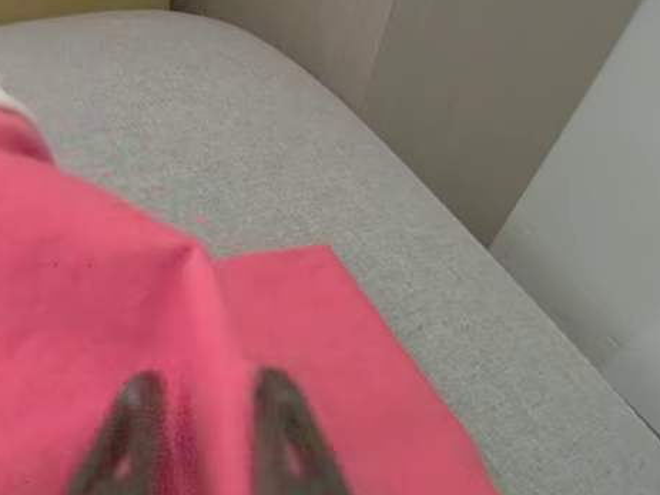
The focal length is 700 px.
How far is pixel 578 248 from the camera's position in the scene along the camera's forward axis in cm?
56.6

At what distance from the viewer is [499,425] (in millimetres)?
231

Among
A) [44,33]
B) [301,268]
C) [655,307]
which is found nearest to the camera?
[301,268]

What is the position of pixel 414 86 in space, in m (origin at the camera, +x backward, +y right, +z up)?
(-0.425, 0.045, 0.089)

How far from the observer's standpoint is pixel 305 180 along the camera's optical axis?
0.309 metres

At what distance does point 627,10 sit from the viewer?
483mm

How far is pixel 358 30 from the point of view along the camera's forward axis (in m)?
0.404

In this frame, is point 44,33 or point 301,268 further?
point 44,33

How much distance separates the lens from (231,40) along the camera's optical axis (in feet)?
1.288

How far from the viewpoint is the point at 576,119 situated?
0.539 metres

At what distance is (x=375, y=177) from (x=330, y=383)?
0.132m

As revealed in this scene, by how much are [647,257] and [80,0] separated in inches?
16.29

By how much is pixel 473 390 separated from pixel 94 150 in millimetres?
176

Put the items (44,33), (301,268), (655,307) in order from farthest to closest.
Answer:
(655,307), (44,33), (301,268)

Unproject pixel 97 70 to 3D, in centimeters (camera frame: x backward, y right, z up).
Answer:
(-33.9, -11.2, 8.6)

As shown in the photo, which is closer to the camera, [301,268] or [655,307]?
[301,268]

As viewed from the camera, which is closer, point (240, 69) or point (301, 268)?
point (301, 268)

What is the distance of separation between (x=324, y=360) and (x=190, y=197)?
0.098m

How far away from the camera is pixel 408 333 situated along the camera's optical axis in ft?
0.828

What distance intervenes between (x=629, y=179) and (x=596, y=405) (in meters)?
0.311

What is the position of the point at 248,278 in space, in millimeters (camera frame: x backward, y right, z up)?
(-238, -28, -11)

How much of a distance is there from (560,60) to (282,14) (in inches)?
6.88

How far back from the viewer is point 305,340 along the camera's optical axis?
0.730 feet
